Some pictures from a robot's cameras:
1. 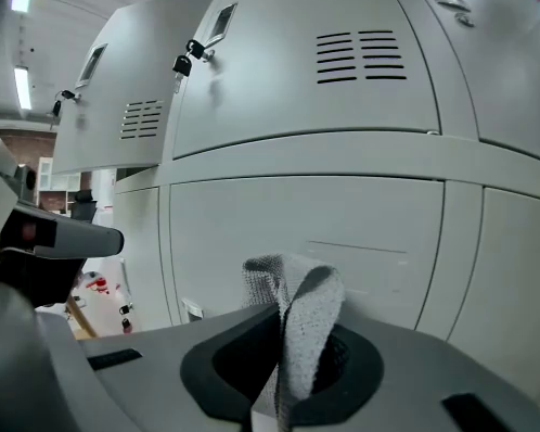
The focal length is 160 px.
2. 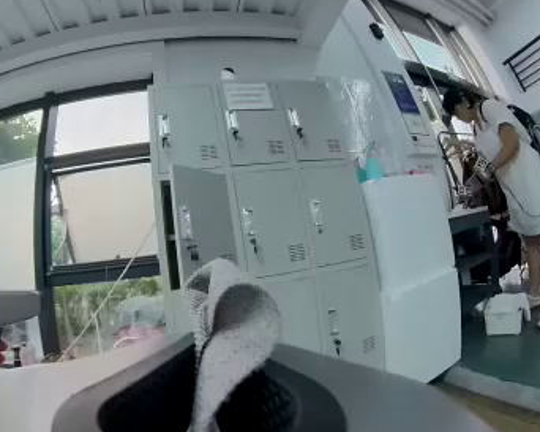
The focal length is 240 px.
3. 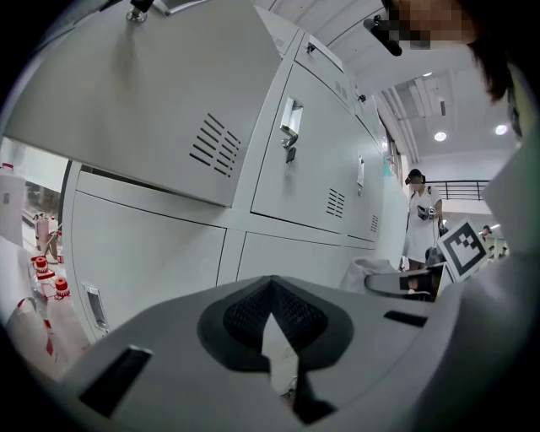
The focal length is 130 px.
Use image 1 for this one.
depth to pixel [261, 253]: 5.0 inches
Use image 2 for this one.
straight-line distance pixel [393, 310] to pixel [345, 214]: 18.2 inches
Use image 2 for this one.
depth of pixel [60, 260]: 46.4 inches
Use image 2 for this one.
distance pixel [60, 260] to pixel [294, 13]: 104.1 inches
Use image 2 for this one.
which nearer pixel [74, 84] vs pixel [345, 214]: Pixel [345, 214]
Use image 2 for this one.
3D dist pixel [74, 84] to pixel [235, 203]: 68.0 inches
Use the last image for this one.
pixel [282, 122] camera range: 8.3 inches
